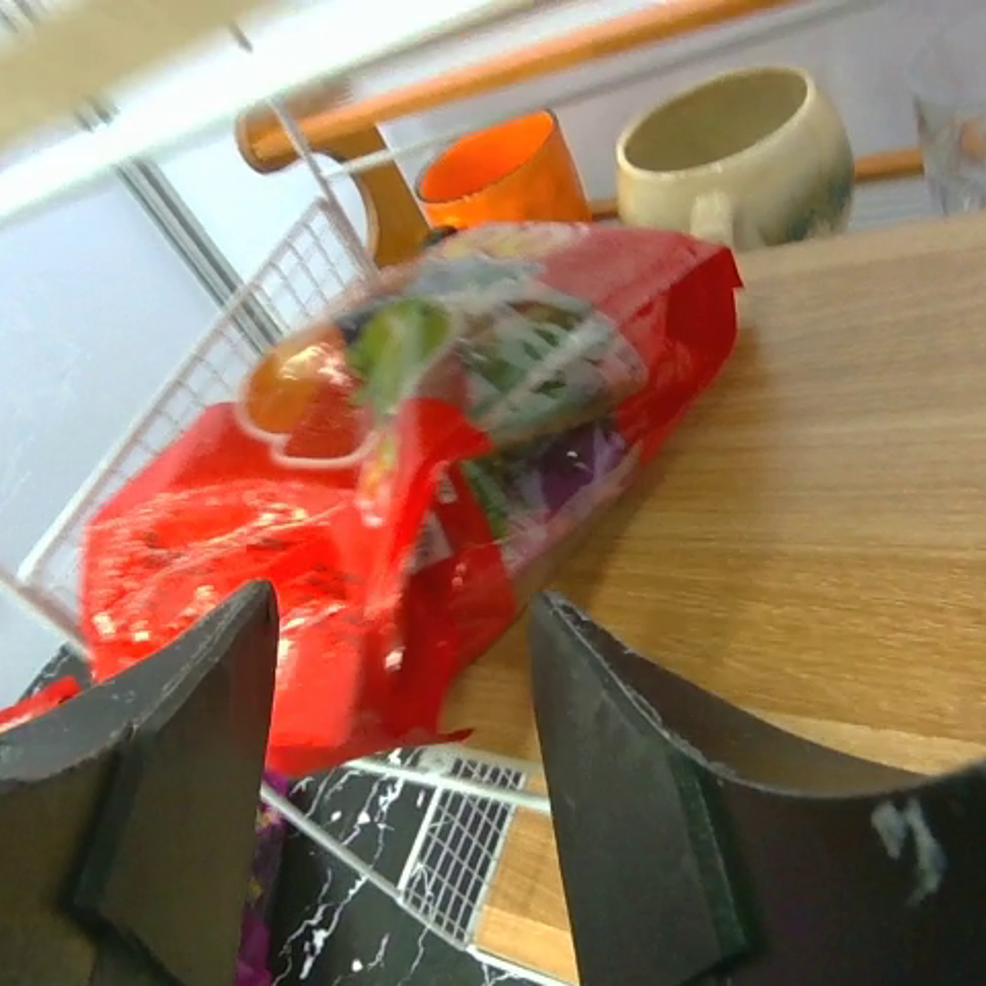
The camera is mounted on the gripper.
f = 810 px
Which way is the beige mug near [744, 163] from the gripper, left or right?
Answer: right
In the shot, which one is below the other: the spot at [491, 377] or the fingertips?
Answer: the fingertips
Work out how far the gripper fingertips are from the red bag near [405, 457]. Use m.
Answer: approximately 0.032 m
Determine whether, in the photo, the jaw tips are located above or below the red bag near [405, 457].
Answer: below
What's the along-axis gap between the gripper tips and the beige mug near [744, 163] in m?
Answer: approximately 0.233 m
